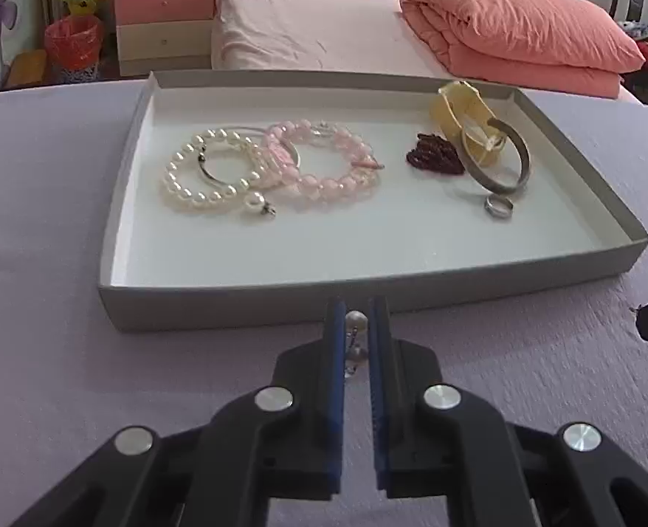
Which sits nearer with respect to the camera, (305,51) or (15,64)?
(305,51)

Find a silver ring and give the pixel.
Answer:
(500, 207)

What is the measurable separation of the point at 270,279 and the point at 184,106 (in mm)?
172

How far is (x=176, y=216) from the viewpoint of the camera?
0.847ft

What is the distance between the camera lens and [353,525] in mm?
162

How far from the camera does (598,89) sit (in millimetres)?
1182

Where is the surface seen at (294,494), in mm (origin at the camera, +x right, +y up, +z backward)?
(-5, -38, -67)

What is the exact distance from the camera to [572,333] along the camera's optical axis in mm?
235

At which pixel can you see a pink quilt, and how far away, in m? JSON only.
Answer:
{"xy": [514, 29], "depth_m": 1.019}

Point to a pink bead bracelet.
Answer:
(325, 160)

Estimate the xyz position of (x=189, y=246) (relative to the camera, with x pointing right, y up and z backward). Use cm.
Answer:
(-7.5, 0.8, -24.6)

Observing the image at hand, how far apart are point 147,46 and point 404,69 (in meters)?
1.187

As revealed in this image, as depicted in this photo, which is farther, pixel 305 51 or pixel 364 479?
pixel 305 51

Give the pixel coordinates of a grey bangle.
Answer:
(495, 156)

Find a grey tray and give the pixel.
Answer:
(358, 294)

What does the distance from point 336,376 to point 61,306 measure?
0.187m

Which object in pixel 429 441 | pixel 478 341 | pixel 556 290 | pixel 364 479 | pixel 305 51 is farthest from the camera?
pixel 305 51

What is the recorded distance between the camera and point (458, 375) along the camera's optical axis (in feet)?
0.698

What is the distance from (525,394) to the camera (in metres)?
0.208

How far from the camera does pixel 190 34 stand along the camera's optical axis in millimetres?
1675

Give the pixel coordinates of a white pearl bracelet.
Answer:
(209, 178)

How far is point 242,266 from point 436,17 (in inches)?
52.63

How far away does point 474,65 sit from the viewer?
3.646 feet
